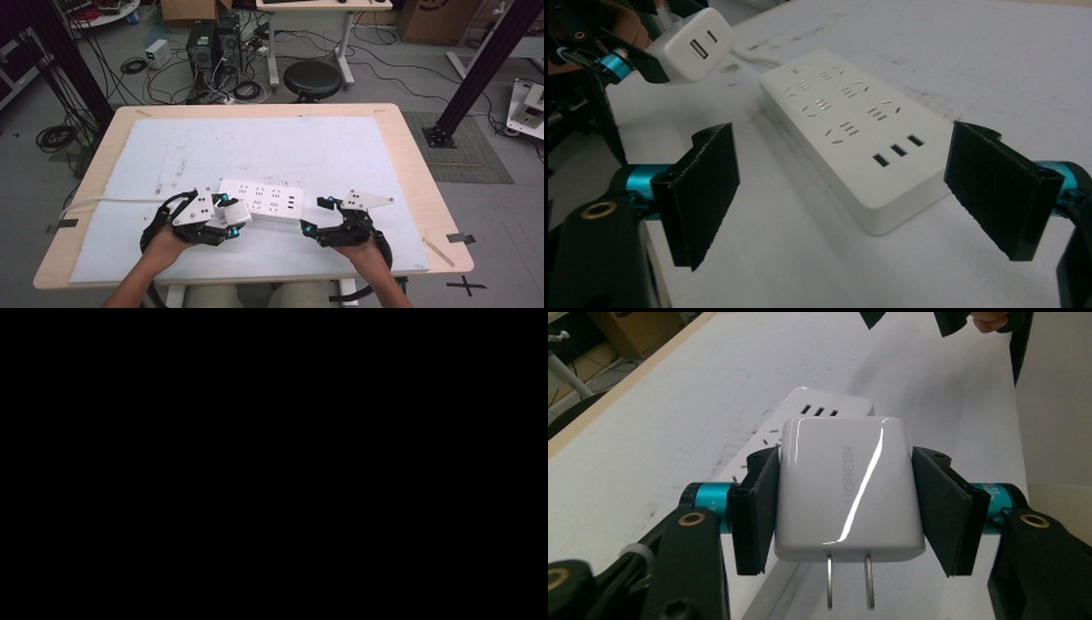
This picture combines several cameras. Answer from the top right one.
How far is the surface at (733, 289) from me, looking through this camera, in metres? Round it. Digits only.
0.17
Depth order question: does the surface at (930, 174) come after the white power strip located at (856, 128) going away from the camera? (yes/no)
No.
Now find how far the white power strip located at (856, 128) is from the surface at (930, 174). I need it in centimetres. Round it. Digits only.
6
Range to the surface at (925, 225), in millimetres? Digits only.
173
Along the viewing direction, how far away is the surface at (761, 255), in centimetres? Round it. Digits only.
18
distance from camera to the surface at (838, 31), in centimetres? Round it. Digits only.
43
